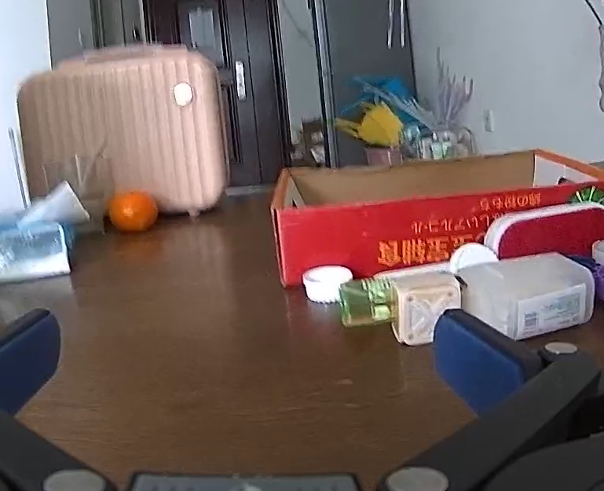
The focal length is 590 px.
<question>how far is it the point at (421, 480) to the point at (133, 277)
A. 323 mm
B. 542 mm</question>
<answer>B.</answer>
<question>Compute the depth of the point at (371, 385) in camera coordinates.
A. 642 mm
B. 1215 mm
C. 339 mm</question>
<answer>C.</answer>
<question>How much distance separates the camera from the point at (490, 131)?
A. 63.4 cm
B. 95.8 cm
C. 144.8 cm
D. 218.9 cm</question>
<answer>D.</answer>
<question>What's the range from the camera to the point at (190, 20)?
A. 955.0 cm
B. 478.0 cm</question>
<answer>B.</answer>
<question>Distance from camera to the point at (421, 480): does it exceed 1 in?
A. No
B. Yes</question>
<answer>B.</answer>
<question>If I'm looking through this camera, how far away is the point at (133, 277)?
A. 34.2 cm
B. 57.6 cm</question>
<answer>B.</answer>
